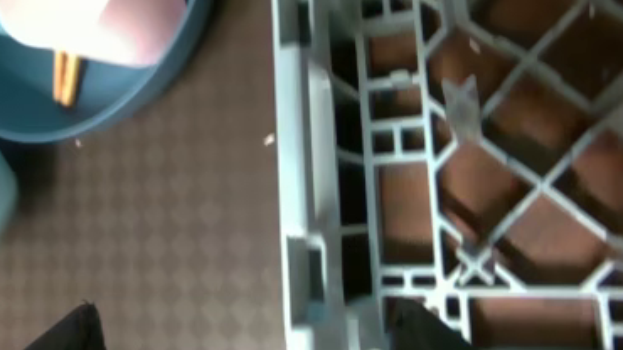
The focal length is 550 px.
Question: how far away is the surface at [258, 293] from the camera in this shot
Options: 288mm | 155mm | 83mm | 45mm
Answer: 288mm

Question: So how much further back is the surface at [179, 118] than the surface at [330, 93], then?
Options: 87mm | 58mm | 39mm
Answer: 87mm

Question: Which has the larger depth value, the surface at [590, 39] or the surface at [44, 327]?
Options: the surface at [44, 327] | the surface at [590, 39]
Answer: the surface at [44, 327]

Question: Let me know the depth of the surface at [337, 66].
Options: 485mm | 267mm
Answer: 267mm

